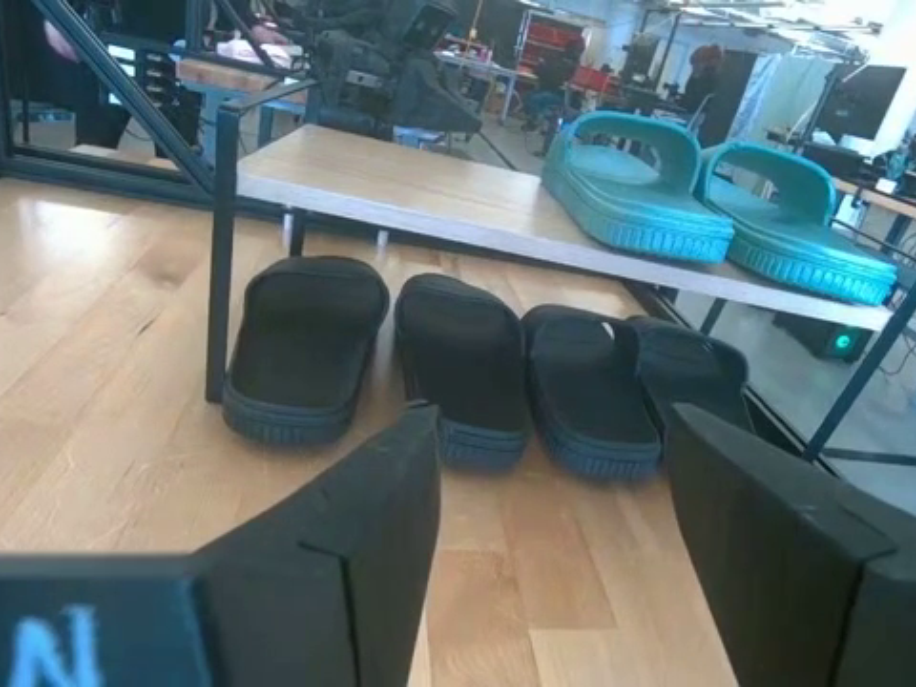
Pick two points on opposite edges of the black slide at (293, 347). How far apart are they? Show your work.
Physical span ≈ 8.5 cm
Endpoints: (240, 335), (366, 364)
Apparent span = √((366 - 240)² + (364 - 335)²) = 129 px
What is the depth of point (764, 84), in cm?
441.5
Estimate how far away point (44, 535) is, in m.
0.28
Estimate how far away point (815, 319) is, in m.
0.38
